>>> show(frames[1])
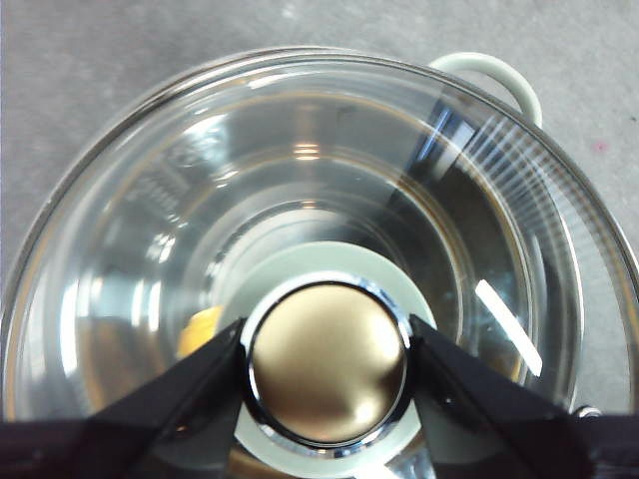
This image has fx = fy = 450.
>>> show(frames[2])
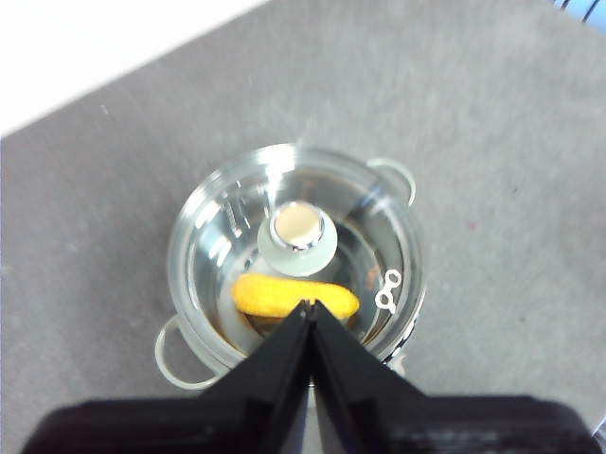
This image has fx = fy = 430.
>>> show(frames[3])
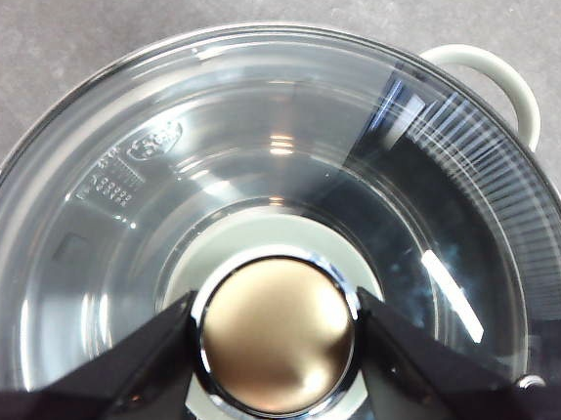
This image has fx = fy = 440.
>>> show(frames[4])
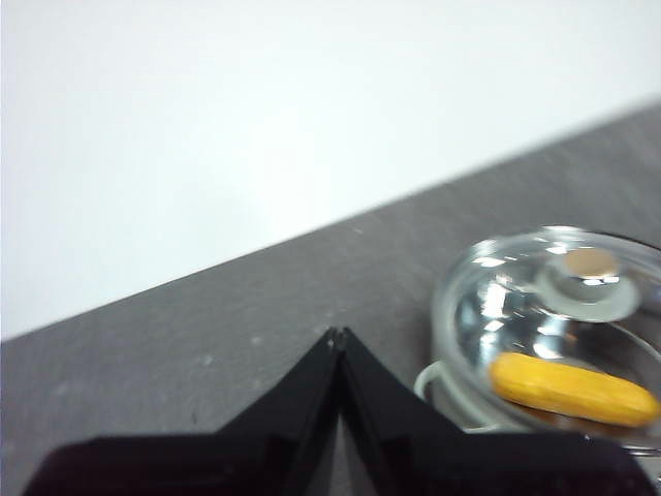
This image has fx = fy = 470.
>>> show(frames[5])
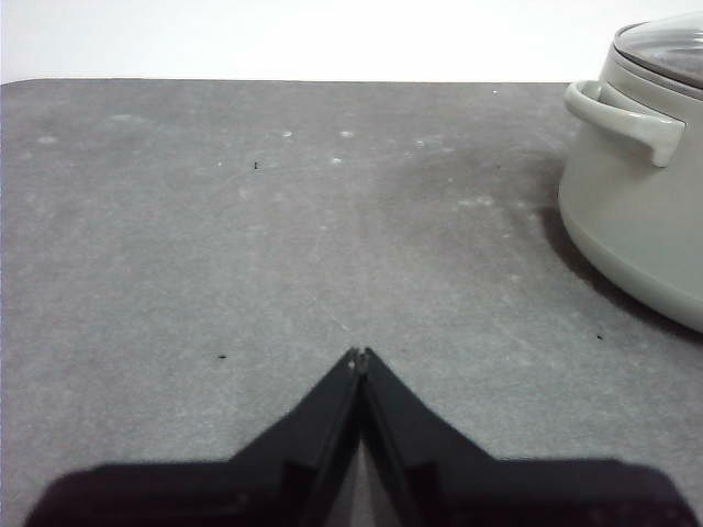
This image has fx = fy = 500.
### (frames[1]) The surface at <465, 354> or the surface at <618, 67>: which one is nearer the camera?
The surface at <465, 354>

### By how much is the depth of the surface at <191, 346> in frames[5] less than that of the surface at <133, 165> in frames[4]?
35.6 centimeters

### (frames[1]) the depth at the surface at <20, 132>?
35.1 centimeters

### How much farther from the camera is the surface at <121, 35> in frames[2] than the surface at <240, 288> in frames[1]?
50.7 centimeters

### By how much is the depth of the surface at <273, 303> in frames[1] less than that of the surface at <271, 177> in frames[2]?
35.4 centimeters

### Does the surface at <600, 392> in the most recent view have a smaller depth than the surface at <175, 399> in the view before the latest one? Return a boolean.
True

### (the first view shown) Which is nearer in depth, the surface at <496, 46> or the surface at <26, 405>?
The surface at <26, 405>

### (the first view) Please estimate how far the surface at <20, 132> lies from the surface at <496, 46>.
38.1 centimeters

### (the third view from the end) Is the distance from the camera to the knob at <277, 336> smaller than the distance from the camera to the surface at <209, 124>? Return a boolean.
True

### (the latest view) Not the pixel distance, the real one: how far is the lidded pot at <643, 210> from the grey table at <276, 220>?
24.8 centimeters

